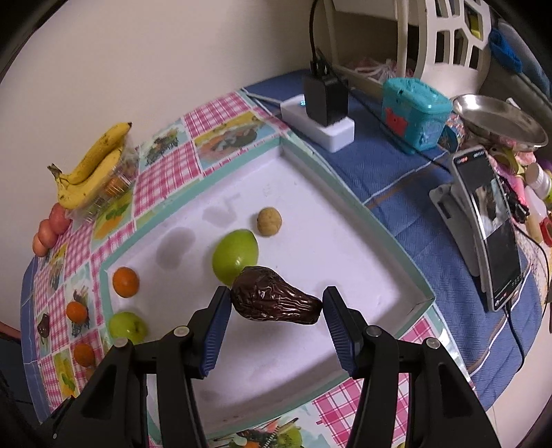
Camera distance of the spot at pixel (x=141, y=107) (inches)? 12.9in from the camera.
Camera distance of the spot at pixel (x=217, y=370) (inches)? 6.4in from the camera.
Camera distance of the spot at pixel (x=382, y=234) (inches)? 6.4in from the camera.
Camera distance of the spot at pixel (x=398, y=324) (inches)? 5.7in from the camera.
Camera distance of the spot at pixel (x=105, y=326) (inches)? 8.1in from the camera.
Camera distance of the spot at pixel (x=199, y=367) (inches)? 2.4in from the camera.
